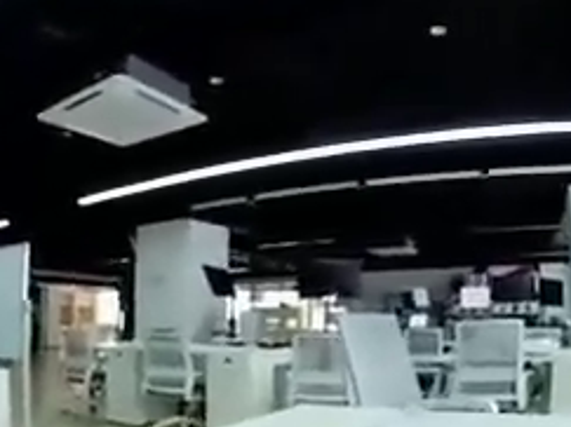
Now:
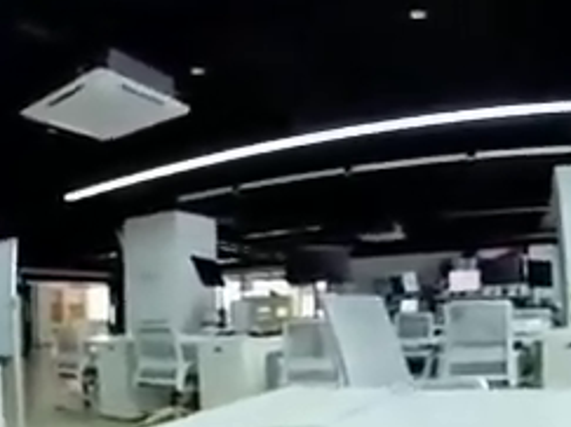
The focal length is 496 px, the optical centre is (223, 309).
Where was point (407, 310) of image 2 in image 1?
[417, 325]
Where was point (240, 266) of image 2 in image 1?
[251, 276]
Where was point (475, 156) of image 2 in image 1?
[489, 173]
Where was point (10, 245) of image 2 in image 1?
[22, 247]
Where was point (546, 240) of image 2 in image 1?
[558, 258]
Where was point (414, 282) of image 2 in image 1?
[425, 298]
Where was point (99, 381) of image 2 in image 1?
[107, 386]
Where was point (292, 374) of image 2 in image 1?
[300, 387]
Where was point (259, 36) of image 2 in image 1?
[278, 47]
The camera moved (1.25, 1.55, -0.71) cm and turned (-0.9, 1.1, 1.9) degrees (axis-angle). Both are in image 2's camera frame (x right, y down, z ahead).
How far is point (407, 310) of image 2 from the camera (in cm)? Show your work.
In image 1: (417, 325)
Lens distortion: too large to triangulate
Depth ≈ 509.8 cm
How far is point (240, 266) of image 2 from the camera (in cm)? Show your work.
In image 1: (251, 276)
Lens distortion: small
Without the rotation = (251, 276) rotated by (0.9, -1.1, -1.9) degrees = (240, 267)
Parallax in y = 267 − 266 = 1 px, too small to triangulate
Depth ≈ 508.7 cm
